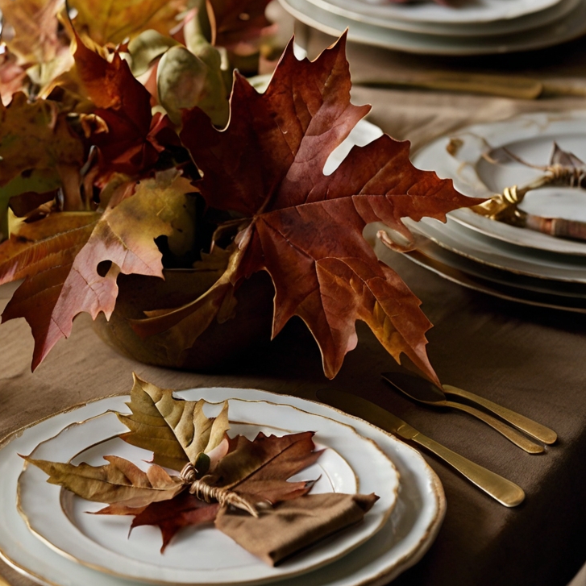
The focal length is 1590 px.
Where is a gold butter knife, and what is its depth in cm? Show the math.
Position in the image: (422, 440)
Edge pixels: (323, 388), (521, 500)
Apparent span = sqrt((521 - 323)**2 + (500 - 388)**2) = 227 px
True span ~ 14.7 cm
Distance = focal length * true span / apparent span = 1590 * 14.7 / 227 = 103.0 cm
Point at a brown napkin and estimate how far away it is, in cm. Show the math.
Position in the image: (295, 523)
Edge pixels: (223, 533), (377, 498)
Apparent span = sqrt((377 - 223)**2 + (533 - 498)**2) = 158 px
True span ~ 8.9 cm
Distance = focal length * true span / apparent span = 1590 * 8.9 / 158 = 89.6 cm
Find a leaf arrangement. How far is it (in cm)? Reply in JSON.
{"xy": [120, 145], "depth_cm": 109.6}
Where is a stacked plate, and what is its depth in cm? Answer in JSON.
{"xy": [204, 552], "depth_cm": 90.0}
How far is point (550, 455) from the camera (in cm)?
103.7
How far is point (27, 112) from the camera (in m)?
1.10
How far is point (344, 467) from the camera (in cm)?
95.4
